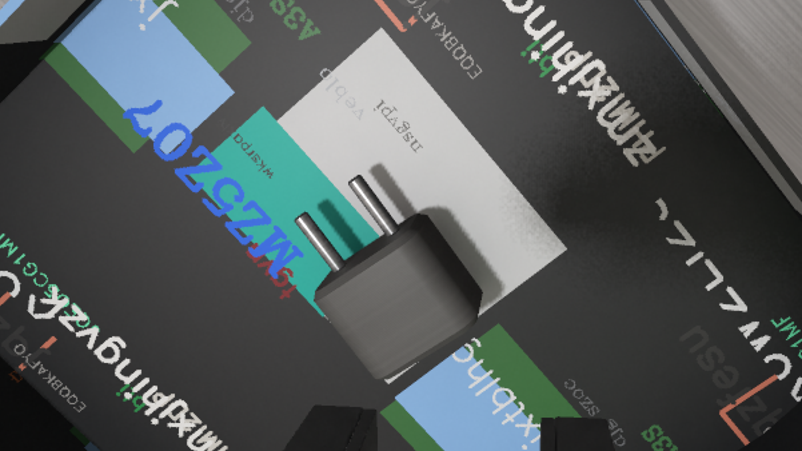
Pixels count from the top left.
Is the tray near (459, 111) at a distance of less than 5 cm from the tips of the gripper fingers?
nope
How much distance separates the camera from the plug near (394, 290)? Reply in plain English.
Somewhere near 20.9 cm.
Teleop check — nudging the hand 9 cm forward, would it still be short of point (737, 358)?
yep
